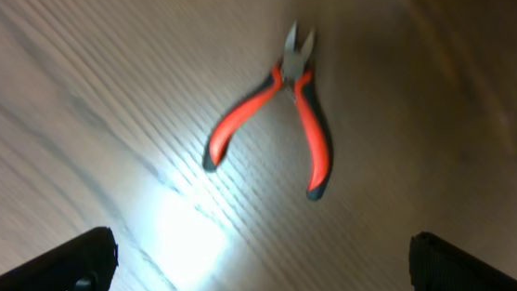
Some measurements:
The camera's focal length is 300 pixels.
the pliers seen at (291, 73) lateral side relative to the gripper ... right
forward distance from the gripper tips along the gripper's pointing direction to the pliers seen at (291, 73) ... 0.116 metres
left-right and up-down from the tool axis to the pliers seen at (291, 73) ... 0.018 metres to the right and 0.027 metres up
